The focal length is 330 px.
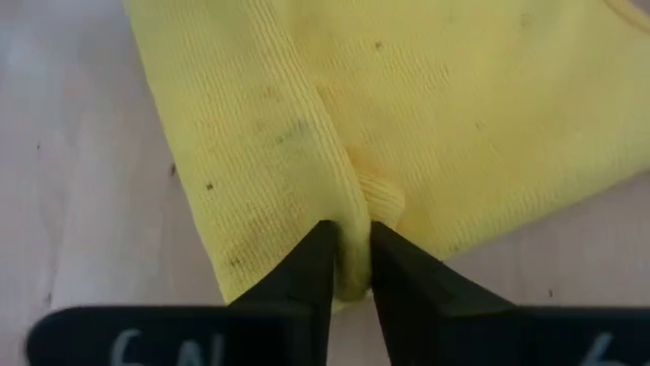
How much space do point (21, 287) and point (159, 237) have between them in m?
0.067

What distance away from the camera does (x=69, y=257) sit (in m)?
0.142

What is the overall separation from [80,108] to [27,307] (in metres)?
0.091

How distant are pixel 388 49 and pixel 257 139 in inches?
2.59

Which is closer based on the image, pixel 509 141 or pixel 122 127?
pixel 509 141

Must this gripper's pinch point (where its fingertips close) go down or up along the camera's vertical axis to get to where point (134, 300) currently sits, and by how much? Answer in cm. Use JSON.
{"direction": "down", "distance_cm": 3.0}

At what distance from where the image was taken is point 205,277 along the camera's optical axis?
134 millimetres

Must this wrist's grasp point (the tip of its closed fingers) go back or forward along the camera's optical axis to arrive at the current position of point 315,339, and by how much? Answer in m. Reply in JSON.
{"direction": "back", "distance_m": 0.048}

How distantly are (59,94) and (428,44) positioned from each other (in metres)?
0.174

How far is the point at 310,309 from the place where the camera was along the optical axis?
0.185 ft

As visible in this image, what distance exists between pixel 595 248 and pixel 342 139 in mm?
99

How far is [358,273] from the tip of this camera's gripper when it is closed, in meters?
0.013

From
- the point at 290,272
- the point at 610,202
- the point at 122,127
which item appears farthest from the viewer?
the point at 122,127

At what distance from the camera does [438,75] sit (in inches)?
5.19

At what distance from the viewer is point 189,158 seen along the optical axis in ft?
0.428

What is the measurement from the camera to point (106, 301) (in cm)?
13.7

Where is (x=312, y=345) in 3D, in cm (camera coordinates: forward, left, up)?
(5.9, 0.2, -2.9)

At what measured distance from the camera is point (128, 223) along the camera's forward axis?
142 millimetres

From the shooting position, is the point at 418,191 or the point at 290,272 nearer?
the point at 290,272

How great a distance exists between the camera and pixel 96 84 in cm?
15.7

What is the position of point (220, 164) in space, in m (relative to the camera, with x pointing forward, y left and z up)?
(0.126, 0.040, 0.007)

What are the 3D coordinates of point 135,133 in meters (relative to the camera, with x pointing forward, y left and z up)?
(0.149, 0.087, 0.023)

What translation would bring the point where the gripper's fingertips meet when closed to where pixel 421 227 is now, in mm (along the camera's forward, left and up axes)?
(10, -24, 3)

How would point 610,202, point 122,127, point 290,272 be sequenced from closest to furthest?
point 290,272, point 610,202, point 122,127

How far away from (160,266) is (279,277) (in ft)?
0.301

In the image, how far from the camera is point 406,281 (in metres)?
0.067

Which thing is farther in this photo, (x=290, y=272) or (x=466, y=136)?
(x=466, y=136)
